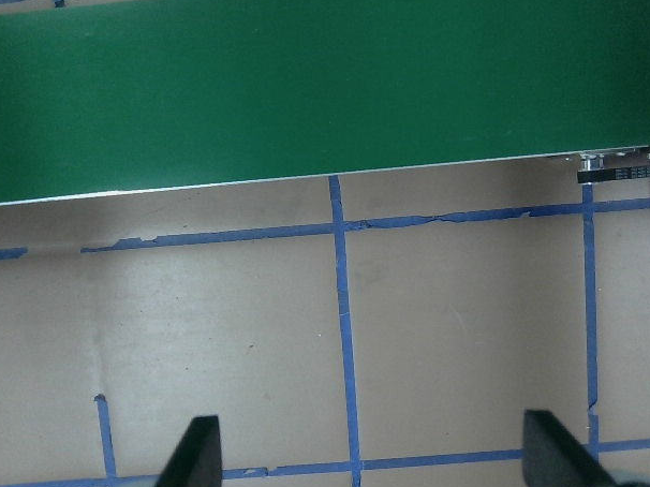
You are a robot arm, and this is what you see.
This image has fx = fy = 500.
Q: How much distance separates the camera from the surface at 536,352 in mm? Format: JSON
A: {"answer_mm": 481}
Q: What's the camera's distance to the surface at 530,279 in mm? Format: JSON
A: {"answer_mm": 474}
Q: Can you tell how far the surface at 424,399 is from the camera in mm? Format: JSON
A: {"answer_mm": 488}
